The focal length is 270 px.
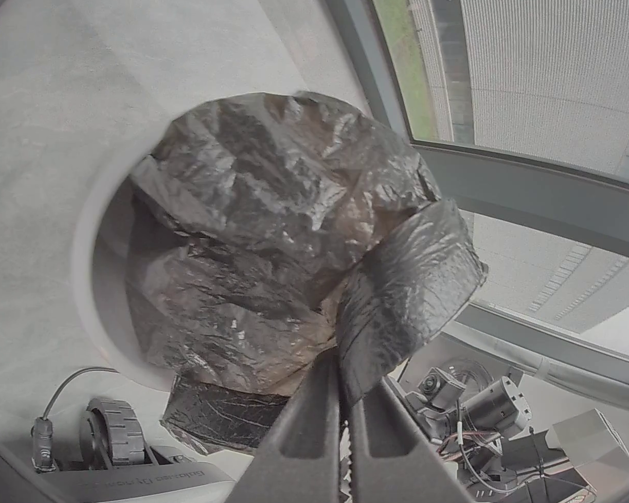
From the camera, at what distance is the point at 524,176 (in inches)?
20.95

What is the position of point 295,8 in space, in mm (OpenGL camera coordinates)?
(-45, 436, -365)

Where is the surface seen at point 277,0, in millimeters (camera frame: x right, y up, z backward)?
(-74, 425, -337)

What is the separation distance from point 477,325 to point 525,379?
0.580 m

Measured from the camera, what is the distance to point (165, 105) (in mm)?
303

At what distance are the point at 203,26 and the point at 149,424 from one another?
707 mm

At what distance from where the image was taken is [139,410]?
0.426 metres

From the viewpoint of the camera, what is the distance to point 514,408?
20.2 cm

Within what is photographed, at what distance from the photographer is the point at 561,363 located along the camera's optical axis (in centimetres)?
141.8

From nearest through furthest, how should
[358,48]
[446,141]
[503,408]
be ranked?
[503,408], [358,48], [446,141]

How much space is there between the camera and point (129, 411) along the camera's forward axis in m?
0.350

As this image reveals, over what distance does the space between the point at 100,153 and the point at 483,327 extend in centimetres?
231.4

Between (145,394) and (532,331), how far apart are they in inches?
90.91

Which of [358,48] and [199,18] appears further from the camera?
[358,48]

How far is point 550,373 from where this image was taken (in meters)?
1.456

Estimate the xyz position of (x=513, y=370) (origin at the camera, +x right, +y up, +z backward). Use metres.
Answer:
(1.346, -0.877, -1.501)

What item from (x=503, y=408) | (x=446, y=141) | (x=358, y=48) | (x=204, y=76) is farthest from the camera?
(x=446, y=141)

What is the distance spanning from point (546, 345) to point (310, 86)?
7.533 ft

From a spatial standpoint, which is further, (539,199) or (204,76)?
(539,199)

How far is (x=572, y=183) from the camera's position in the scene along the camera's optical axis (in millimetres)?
461

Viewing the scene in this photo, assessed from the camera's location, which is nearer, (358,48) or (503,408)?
(503,408)

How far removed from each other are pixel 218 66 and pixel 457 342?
2.260 meters

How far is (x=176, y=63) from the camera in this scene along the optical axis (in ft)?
0.943
